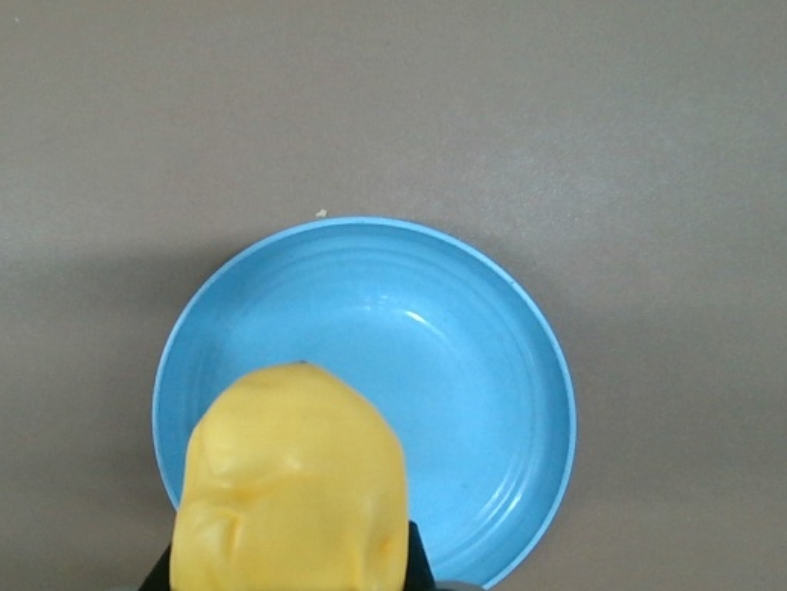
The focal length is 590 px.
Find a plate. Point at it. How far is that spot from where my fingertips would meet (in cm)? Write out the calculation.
Where the fingertips would meet: at (297, 552), depth ≈ 16.4 cm
Plate: at (379, 300), depth ≈ 28.3 cm
Forward = object depth - fingertip depth = 28.3 - 16.4 = 11.9 cm
Right of the fingertips ≈ 3.1 cm
Down from the fingertips ≈ -7.7 cm
Straight-line distance = sqrt(forward^2 + right^2 + down^2) = sqrt(11.9^2 + 3.1^2 + (-7.7)^2) = 14.5 cm
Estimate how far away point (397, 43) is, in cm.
27.0
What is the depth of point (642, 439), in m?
0.287
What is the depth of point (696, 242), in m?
0.271
